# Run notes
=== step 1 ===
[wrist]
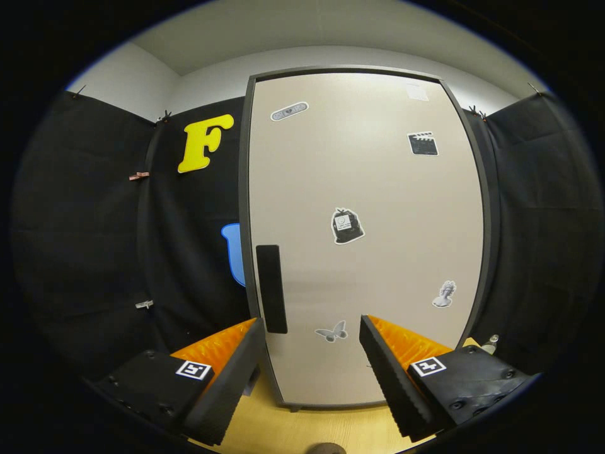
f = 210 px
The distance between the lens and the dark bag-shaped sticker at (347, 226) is 26.1 centimeters.
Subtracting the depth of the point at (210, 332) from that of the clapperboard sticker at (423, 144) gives -52.4 centimeters.
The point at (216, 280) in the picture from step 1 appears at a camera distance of 75.6 centimeters.
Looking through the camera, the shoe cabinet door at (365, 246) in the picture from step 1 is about 25.7 centimeters away.
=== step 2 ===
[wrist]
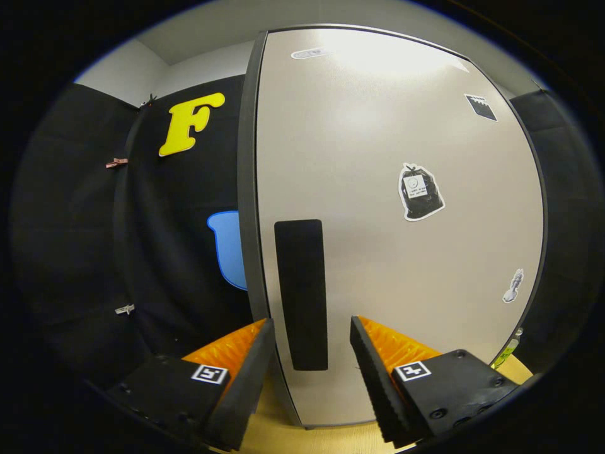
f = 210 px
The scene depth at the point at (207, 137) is 60.0 centimeters.
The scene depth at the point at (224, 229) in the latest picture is 62.6 centimeters.
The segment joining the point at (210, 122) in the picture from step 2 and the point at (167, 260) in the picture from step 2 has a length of 58.4 centimeters.
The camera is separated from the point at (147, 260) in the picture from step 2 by 60.9 centimeters.
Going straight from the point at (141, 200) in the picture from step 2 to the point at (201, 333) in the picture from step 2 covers 62.4 centimeters.
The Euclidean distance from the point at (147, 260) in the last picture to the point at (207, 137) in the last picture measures 55.6 centimeters.
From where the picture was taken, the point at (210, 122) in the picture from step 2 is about 59.7 centimeters away.
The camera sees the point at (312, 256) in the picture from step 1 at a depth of 27.1 centimeters.
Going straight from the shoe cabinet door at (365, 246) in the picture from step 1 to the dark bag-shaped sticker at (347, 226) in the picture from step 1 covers 3.8 centimeters.
